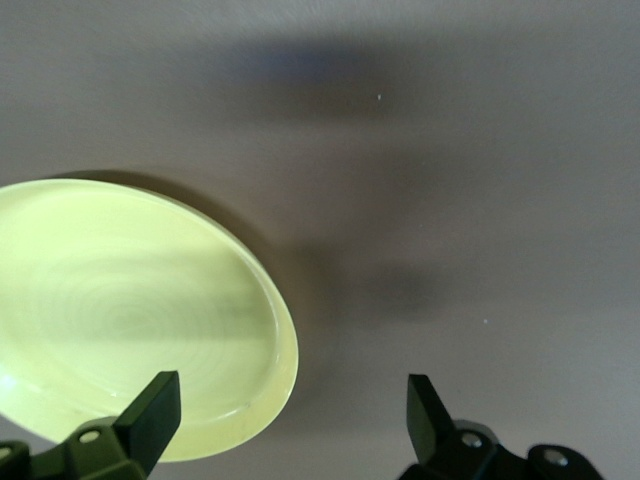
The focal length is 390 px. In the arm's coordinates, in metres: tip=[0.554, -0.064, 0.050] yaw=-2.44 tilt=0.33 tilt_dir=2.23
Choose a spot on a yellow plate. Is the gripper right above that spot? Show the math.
Yellow plate: pixel (125, 287)
Going straight down, the gripper lands at: (302, 309)
Gap right in the picture: about -0.093 m
Gap up in the picture: about 0.016 m
Picture right, in the arm's axes = (cos(yaw), sin(yaw)) = (cos(-2.44), sin(-2.44)) = (-0.764, -0.645)
Picture up, in the arm's axes = (-sin(yaw), cos(yaw)) = (0.645, -0.764)
Move = gap right * picture right + gap up * picture up = -0.093 * (-0.764, -0.645) + 0.016 * (0.645, -0.764) = (0.081, 0.048) m
New position = tip + move = (0.554, -0.064) + (0.081, 0.048) = (0.635, -0.016) m
Distance to move = sqrt(0.081^2 + 0.048^2) = 0.094 m
Lined up (within 0.02 m)? 0.094 >= 0.02, so no
